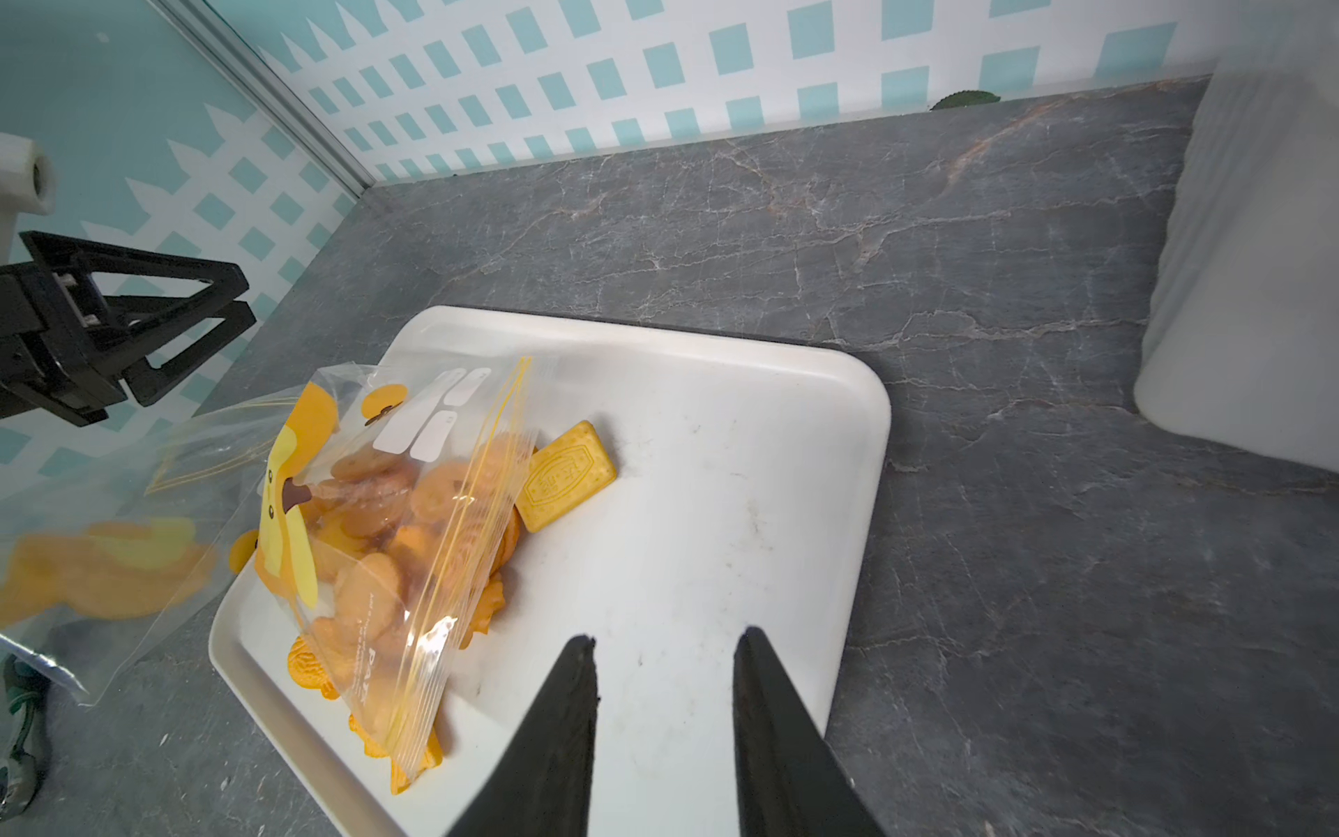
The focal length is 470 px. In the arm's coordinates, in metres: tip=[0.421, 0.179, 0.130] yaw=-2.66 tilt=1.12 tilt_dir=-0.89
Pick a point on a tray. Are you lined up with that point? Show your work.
Tray: pixel (724, 449)
Spot straight below the gripper: (771, 716)
Gap right in the picture ≈ -0.009 m
Gap up in the picture ≈ 0.111 m
Picture right, in the arm's axes = (cos(yaw), sin(yaw)) = (cos(-2.66), sin(-2.66)) = (-0.886, -0.463)
Picture up, in the arm's axes = (-sin(yaw), cos(yaw)) = (0.463, -0.886)
Move = gap right × picture right + gap up × picture up = -0.009 × (-0.886, -0.463) + 0.111 × (0.463, -0.886) = (0.059, -0.094) m
Target = tip + move = (0.421, 0.179) + (0.059, -0.094) = (0.480, 0.085) m
Distance to move = √(0.059² + (-0.094)²) = 0.111 m
Lined up (within 0.02 m)? 0.111 ≥ 0.02, so no
